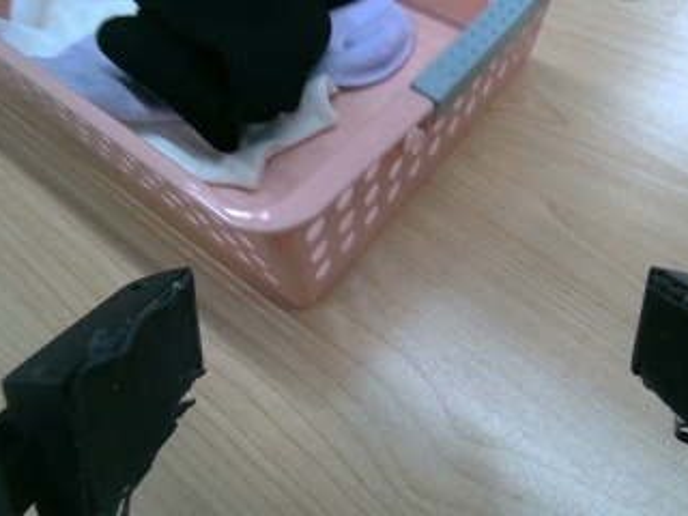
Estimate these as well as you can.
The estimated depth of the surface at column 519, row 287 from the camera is 194 millimeters.
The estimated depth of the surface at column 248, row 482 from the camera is 171 millimeters.
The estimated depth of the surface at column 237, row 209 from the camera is 123 millimeters.
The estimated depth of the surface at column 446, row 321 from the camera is 191 millimeters.
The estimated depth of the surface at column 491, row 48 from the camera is 148 millimeters.
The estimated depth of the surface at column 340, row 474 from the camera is 169 millimeters.
